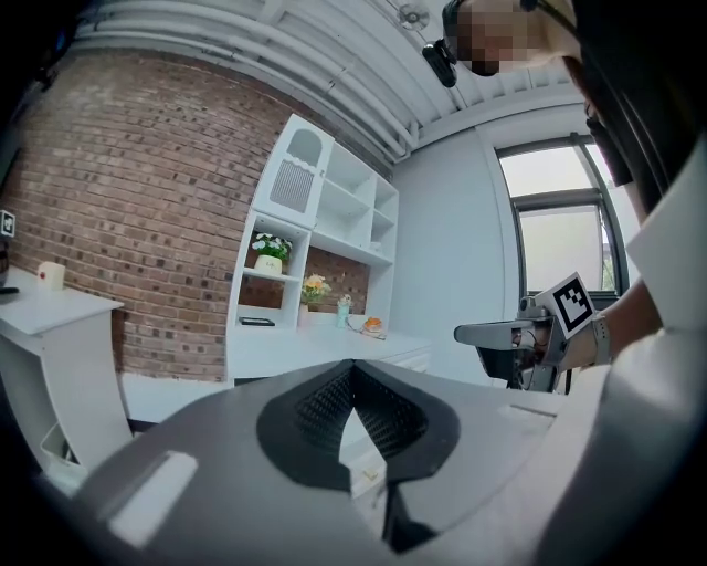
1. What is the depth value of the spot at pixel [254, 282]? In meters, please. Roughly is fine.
0.89 meters
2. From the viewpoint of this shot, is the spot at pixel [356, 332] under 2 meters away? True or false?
true
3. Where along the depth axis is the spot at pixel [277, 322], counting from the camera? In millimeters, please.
836 millimeters
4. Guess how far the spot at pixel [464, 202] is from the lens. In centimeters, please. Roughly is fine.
122 centimeters
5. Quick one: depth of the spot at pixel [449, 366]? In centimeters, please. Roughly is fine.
108 centimeters
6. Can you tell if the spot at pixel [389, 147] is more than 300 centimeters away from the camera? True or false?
false
